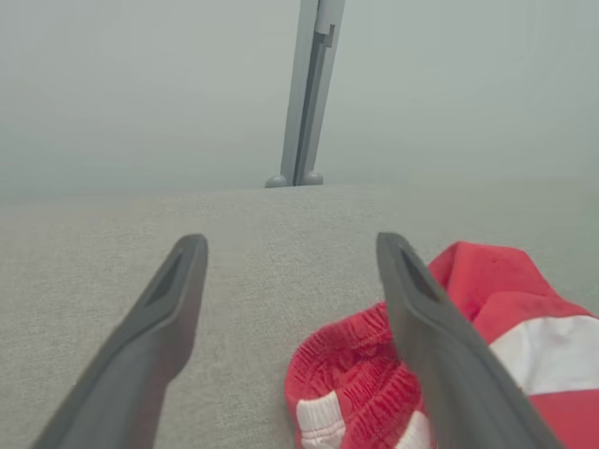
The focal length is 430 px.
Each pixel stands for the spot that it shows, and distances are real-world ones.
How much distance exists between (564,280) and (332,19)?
0.51 metres

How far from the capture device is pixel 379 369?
226 mm

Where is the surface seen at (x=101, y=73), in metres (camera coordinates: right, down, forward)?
(-0.276, -0.211, 0.585)

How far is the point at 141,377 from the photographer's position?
68 millimetres

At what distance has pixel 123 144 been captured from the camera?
648 mm

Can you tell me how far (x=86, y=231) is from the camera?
0.35 meters

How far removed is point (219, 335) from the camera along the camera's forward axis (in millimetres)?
272

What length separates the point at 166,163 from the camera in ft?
2.27

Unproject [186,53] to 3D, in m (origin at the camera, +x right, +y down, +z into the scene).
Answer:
(-0.164, -0.249, 0.614)

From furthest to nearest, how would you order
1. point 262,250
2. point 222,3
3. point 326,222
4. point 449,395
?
point 222,3 > point 326,222 > point 262,250 > point 449,395

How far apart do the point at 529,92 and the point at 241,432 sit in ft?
2.99

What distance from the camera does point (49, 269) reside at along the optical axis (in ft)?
1.00

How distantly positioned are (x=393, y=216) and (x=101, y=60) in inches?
17.70

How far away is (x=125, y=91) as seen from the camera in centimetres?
60.9

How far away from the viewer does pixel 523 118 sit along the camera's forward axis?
2.983 feet

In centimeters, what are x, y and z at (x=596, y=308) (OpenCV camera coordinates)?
(25.0, 7.1, 35.5)

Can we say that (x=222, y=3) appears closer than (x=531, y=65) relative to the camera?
Yes

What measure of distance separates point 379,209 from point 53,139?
0.48 m

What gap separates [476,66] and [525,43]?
0.11 m

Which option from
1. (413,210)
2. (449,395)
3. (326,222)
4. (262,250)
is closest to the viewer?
(449,395)

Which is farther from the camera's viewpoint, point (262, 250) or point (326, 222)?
point (326, 222)

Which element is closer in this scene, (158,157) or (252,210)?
(252,210)

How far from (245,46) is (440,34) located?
353mm
